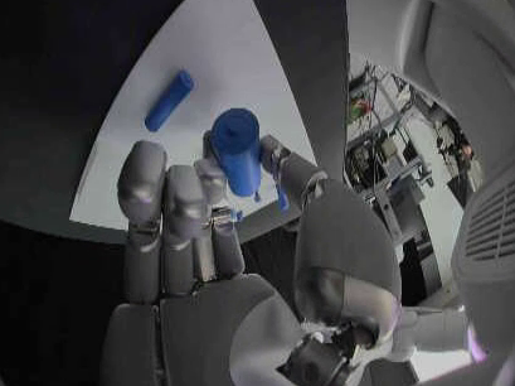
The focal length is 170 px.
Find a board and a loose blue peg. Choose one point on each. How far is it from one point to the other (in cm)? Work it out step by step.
Board: pixel (219, 40), depth ≈ 10.6 cm
Loose blue peg: pixel (169, 101), depth ≈ 11.7 cm
Difference across the image ≈ 5.2 cm
Depth difference = 11.7 − 10.6 = 1.1 cm
Straight-line distance = √(difference across the image² + depth difference²) = √(5.2² + 1.1²) = 5.3 cm
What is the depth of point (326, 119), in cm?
21.5
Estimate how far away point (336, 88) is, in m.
0.171
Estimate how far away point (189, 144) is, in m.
0.182
